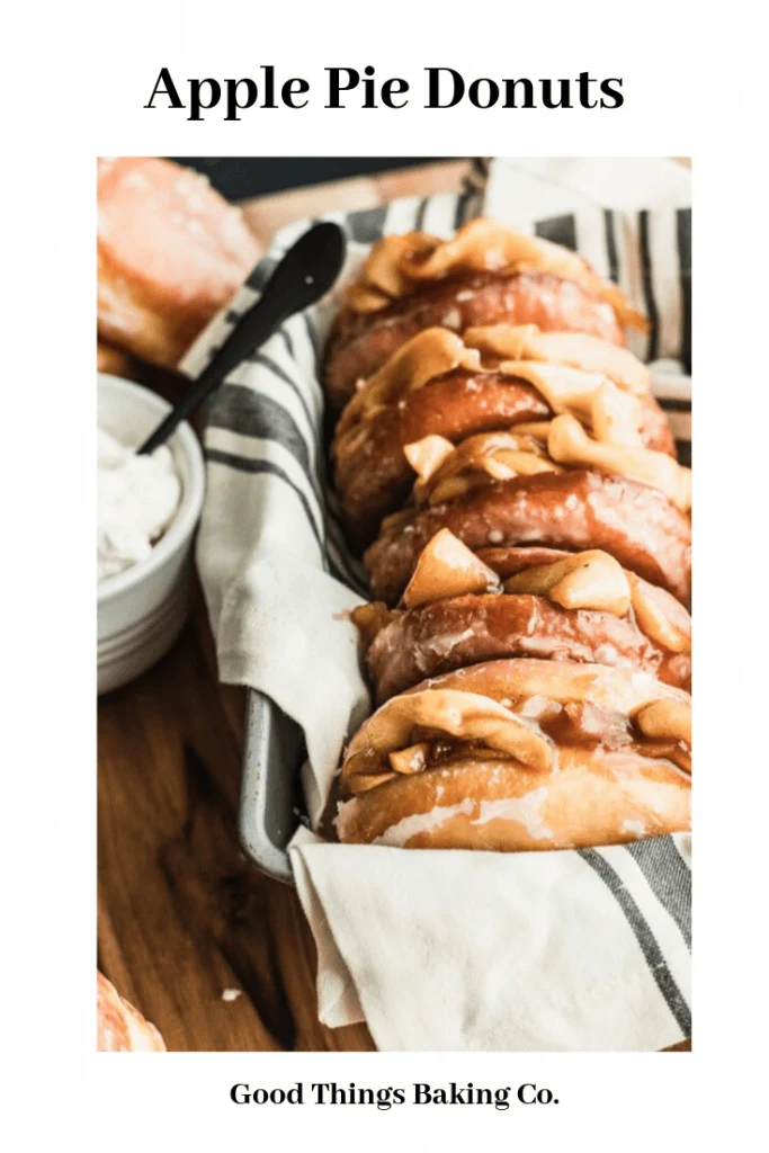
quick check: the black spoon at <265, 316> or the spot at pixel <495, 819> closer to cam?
spot at pixel <495, 819>
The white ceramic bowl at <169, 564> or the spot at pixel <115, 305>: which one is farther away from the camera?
spot at pixel <115, 305>
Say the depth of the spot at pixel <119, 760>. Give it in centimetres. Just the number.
41.4
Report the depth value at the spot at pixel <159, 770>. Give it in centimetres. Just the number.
41.2
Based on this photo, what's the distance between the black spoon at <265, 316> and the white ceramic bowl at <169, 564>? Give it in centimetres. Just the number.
8.3
